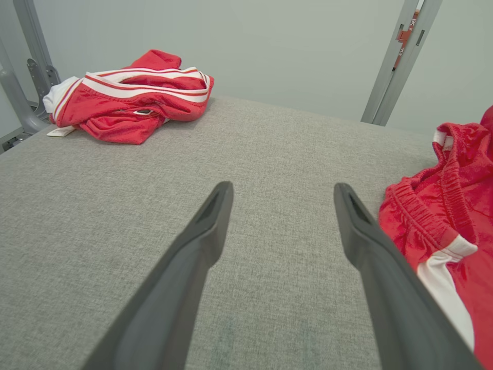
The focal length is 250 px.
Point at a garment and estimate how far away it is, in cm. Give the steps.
Pixel: (117, 103)
Edge pixels: (58, 126), (207, 75)
Size in the image = √((207 − 58)² + (126 − 75)²) = 157 px
True size ≈ 19.5 cm
Depth = focal length × true size ÷ size in the image = 250 × 19.5 ÷ 157 = 31.1 cm
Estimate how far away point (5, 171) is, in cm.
23.2
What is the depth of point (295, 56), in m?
0.647
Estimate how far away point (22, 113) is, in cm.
70.0
